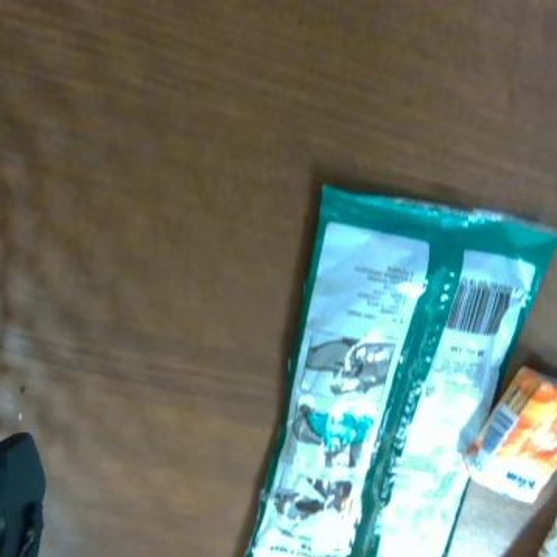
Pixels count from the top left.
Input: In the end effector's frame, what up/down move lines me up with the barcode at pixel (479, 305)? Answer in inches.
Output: In the gripper frame, the vertical correction needed to align with the barcode at pixel (479, 305) is 2.7 in down.
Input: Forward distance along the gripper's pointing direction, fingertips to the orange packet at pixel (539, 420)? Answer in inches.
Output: Roughly 6.3 in ahead of the tips.
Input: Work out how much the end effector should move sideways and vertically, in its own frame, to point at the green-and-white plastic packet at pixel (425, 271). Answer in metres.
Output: It's 0.069 m to the right and 0.046 m down.
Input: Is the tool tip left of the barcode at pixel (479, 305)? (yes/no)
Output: yes
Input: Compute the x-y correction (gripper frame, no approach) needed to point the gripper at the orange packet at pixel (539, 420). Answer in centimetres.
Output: The alignment correction needed for the orange packet at pixel (539, 420) in the gripper's own frame is 14.1 cm to the right and 13.2 cm down.
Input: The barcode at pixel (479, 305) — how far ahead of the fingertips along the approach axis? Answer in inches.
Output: Around 7.3 in to go.
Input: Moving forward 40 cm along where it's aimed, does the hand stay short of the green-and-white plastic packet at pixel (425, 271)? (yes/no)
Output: no
